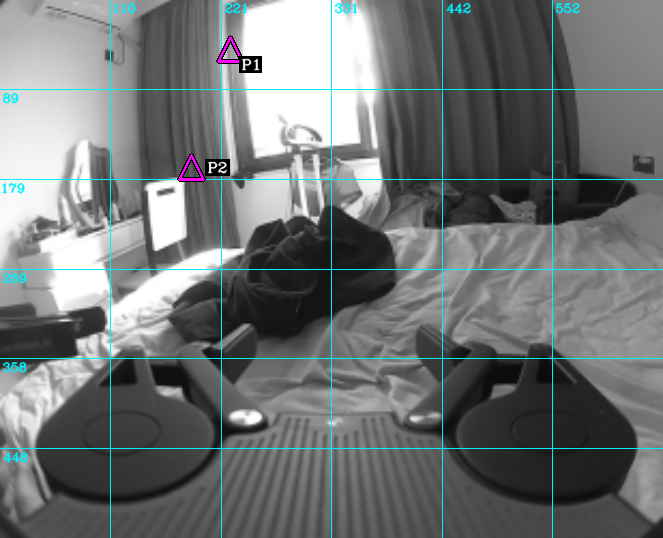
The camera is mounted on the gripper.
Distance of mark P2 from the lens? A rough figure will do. About 6 ft.
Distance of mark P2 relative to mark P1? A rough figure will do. About 3 ft.
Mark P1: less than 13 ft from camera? Yes.
